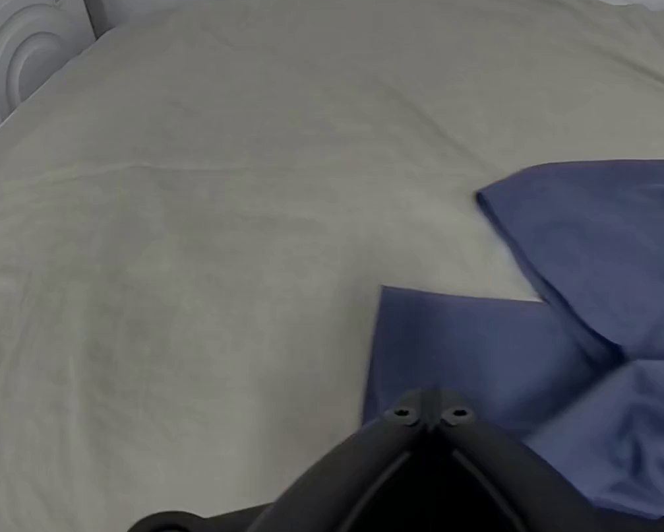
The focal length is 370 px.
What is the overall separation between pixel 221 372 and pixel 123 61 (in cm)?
65.0

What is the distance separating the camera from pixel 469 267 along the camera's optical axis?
0.211 m

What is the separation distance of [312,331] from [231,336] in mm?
48

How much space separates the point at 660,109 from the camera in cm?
27.8

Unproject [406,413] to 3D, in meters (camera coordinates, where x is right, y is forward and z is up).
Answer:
(0.018, 0.094, -0.039)

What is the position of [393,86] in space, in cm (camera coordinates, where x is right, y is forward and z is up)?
(5.7, 34.6, 18.1)

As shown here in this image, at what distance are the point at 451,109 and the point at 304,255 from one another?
19.7cm

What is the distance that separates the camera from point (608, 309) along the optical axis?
170 millimetres

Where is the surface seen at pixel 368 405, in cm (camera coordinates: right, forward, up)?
(1.5, 17.6, -6.8)

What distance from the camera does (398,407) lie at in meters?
0.097

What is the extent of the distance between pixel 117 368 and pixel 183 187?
15.4cm

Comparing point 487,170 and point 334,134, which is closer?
point 487,170

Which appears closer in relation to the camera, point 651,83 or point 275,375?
point 275,375

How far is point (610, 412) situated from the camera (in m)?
0.125

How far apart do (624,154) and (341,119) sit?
0.258m

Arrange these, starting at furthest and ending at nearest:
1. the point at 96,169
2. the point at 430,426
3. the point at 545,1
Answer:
the point at 545,1 > the point at 96,169 > the point at 430,426

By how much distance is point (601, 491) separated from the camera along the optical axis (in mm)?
114

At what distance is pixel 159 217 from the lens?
0.282m

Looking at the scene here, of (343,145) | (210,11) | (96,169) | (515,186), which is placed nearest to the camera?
(515,186)

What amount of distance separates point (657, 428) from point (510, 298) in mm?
107

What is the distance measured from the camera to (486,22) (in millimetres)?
460

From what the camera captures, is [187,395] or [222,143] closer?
[187,395]

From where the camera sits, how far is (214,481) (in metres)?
0.167
